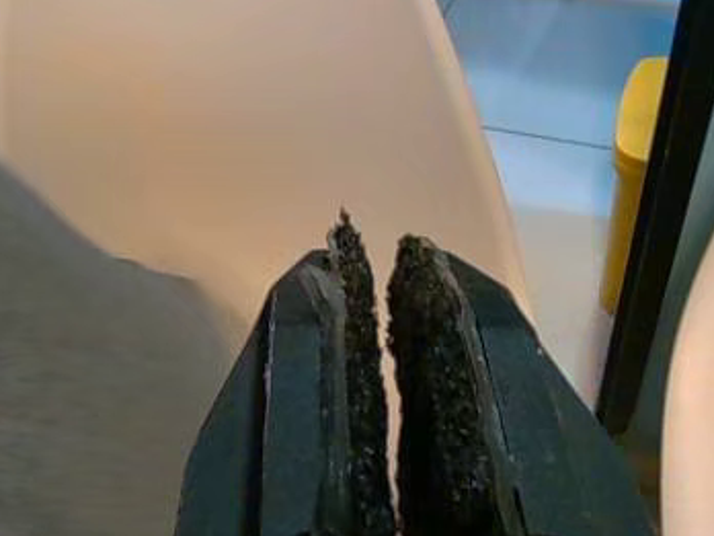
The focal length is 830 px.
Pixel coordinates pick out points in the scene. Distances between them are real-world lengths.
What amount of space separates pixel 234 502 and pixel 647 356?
0.794 m

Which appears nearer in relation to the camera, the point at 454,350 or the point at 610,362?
the point at 454,350

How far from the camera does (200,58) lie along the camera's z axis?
45.6 centimetres

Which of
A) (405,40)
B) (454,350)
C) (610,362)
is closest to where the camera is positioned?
(454,350)

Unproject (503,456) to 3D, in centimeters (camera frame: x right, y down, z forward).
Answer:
(1.3, 1.6, 7.6)

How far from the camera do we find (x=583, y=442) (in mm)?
79

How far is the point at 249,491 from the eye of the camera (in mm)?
72

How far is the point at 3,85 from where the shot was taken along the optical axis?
1.521 ft

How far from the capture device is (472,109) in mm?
442

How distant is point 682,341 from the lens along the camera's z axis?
0.478 meters

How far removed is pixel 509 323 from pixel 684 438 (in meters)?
0.408

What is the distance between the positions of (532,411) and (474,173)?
0.387m

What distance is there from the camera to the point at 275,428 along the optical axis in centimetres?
7.5

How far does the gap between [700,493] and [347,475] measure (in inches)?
16.90

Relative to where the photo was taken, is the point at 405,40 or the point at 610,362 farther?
the point at 610,362

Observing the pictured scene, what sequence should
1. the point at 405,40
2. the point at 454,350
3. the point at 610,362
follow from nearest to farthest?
the point at 454,350
the point at 405,40
the point at 610,362

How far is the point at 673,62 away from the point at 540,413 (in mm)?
577

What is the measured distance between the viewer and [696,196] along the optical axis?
648 mm

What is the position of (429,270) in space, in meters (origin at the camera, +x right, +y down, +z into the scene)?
(0.008, 0.000, 0.100)

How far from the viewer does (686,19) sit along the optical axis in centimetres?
55.4

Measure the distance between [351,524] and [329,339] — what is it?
0.019m

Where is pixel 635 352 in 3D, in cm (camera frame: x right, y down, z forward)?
(25.9, 7.6, 81.5)
